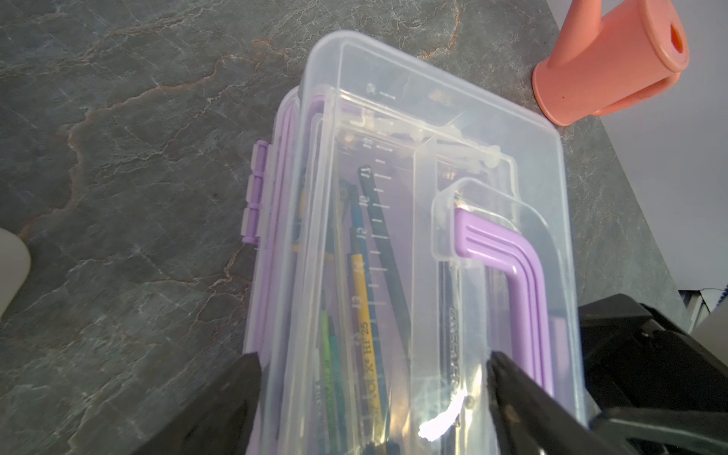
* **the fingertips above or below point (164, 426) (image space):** above
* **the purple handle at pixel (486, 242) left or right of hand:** right
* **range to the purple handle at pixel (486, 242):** 11.4 cm
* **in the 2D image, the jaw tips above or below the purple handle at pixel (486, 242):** below
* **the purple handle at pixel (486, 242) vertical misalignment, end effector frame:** 3.0 cm up
